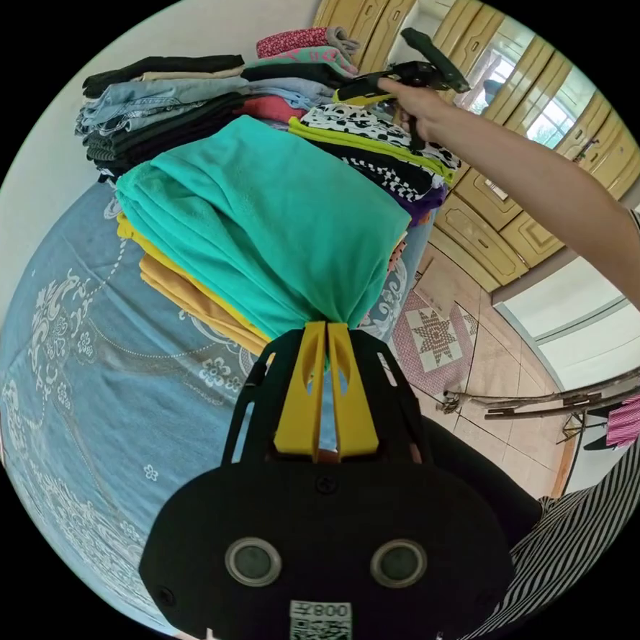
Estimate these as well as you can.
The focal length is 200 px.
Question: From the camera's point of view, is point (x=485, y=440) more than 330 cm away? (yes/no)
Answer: No.

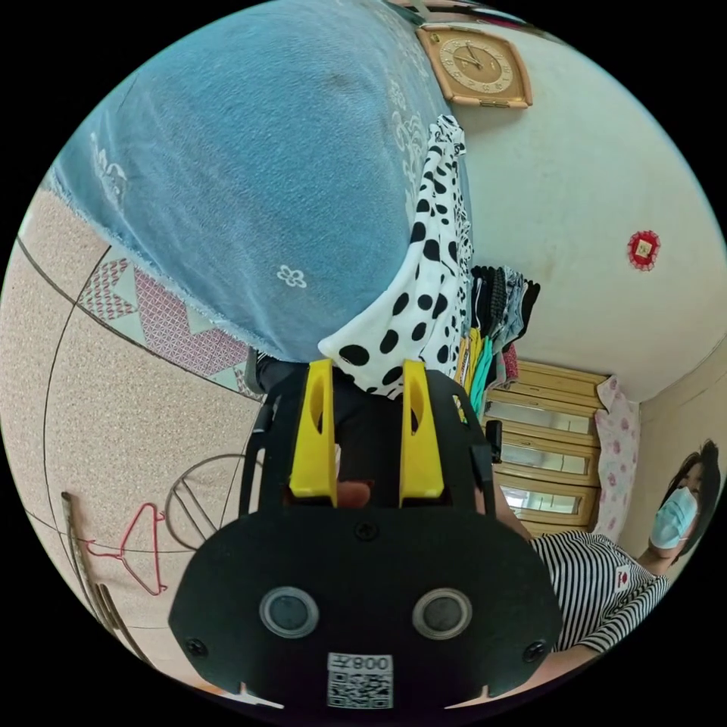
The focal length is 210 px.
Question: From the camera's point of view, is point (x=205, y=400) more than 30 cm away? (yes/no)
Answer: Yes.

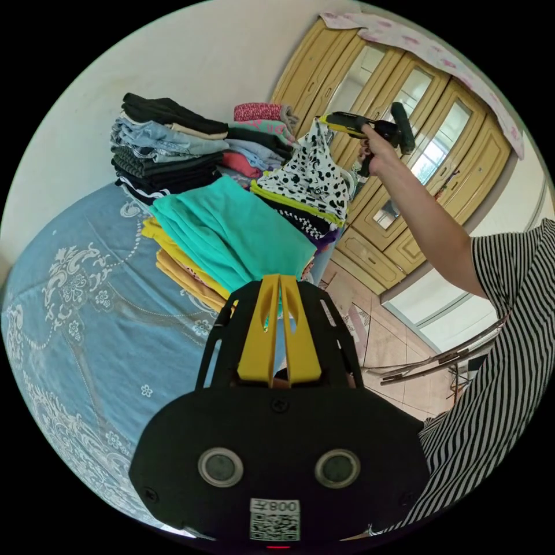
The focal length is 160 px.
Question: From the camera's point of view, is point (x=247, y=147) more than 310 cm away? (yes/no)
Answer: No.

